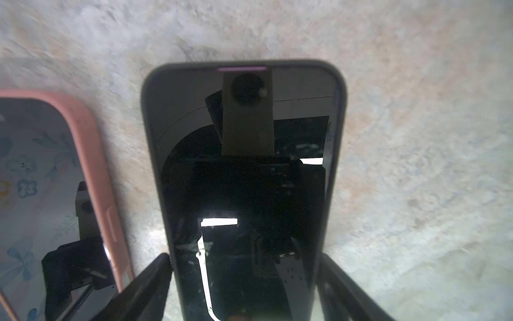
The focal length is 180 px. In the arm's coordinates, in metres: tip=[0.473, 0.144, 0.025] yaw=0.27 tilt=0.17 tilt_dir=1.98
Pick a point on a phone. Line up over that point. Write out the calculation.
Phone: at (244, 237)
Where the gripper would land: (241, 263)
Gap right in the picture ≈ 0.002 m
Gap up in the picture ≈ 0.019 m
Picture right, in the arm's axes = (cos(yaw), sin(yaw)) = (cos(0.27), sin(0.27)) = (0.964, 0.267)
Picture up, in the arm's axes = (-sin(yaw), cos(yaw)) = (-0.267, 0.964)
Move = gap right × picture right + gap up × picture up = 0.002 × (0.964, 0.267) + 0.019 × (-0.267, 0.964) = (-0.003, 0.019) m
Goal = tip + move = (0.473, 0.144) + (-0.003, 0.019) = (0.470, 0.163) m
Distance to move = √((-0.003)² + 0.019²) = 0.019 m
Lined up to begin with (within 0.02 m)? 0.019 < 0.02, so yes
